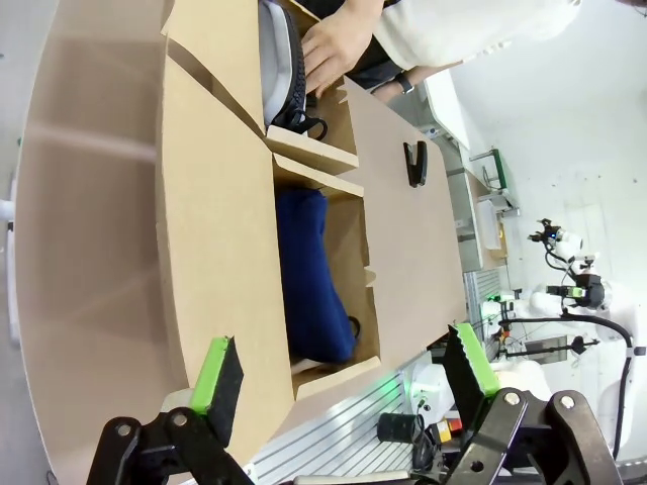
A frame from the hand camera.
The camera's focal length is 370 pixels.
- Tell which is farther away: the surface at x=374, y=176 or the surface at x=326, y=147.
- the surface at x=374, y=176
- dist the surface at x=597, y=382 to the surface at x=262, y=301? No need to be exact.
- 3.39 metres
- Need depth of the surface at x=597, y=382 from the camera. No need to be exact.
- 2.38 metres
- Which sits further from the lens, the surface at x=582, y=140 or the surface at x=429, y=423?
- the surface at x=582, y=140
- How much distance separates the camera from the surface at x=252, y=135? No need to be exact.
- 0.31 metres
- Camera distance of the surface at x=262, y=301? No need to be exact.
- 0.28 metres
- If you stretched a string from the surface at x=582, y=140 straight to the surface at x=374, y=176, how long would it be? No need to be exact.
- 2.97 metres
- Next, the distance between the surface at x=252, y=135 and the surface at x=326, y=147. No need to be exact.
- 0.14 metres
